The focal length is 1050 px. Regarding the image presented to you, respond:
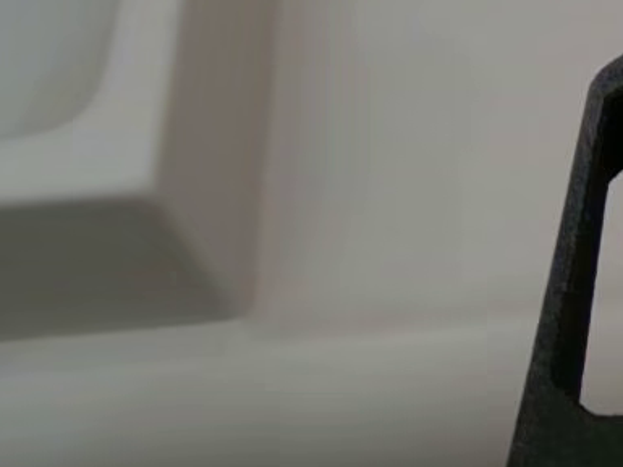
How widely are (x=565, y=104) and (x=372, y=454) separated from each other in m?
0.11

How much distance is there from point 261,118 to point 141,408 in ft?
0.27

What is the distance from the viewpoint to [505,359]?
22.8 cm

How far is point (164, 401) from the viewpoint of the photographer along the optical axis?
0.796 feet

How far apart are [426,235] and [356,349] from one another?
39 millimetres

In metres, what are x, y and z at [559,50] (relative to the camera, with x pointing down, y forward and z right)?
(-0.052, 0.291, 0.070)

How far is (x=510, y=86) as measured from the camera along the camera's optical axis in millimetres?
287

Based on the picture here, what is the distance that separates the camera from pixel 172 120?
0.700 feet

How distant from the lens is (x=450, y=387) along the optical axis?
0.23 metres

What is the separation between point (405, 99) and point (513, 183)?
0.142 ft

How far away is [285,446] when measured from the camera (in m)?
0.24

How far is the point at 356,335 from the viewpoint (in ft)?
0.80

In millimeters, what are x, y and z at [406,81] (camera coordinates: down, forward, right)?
(-42, 294, 27)

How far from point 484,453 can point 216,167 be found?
0.09 metres

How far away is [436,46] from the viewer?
301 millimetres

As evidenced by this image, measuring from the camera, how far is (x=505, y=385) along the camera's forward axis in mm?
227

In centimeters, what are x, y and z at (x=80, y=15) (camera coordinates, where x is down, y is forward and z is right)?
(-7.2, 36.8, -7.3)
